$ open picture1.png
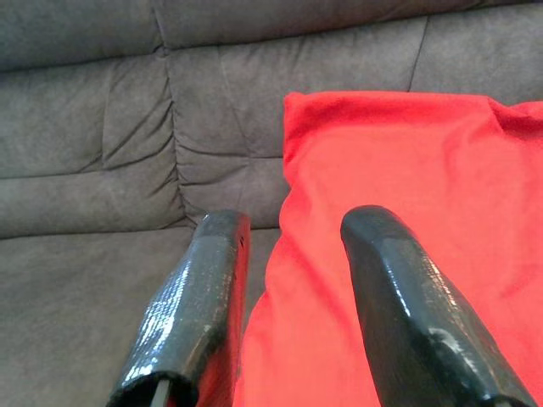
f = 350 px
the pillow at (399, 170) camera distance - 42.4 cm
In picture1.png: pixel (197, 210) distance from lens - 63.2 cm
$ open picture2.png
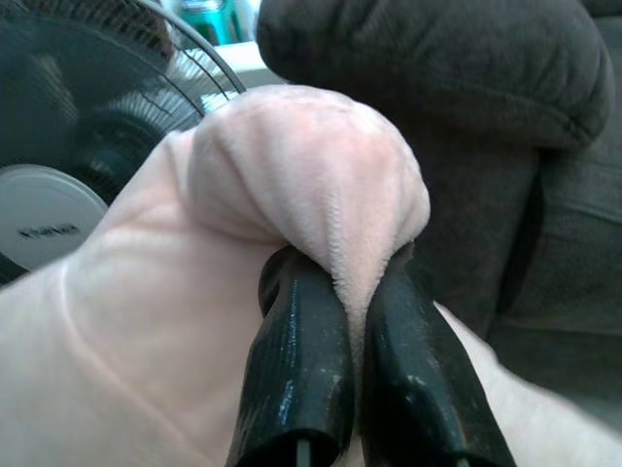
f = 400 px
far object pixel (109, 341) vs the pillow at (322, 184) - Pixel (109, 341)
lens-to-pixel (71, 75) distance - 32.3 cm
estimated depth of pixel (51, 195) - 27.6 cm
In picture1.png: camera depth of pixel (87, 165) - 62.2 cm
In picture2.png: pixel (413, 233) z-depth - 8.5 cm
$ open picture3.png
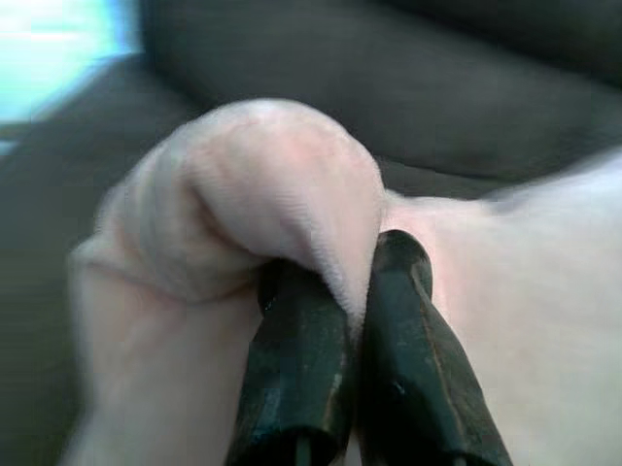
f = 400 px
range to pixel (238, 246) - 7.8 cm
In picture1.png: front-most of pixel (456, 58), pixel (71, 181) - Pixel (456, 58)
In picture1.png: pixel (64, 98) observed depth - 59.3 cm
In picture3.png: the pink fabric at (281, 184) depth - 6.3 cm
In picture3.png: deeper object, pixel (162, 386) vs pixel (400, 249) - Pixel (162, 386)
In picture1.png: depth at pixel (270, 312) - 33.9 cm
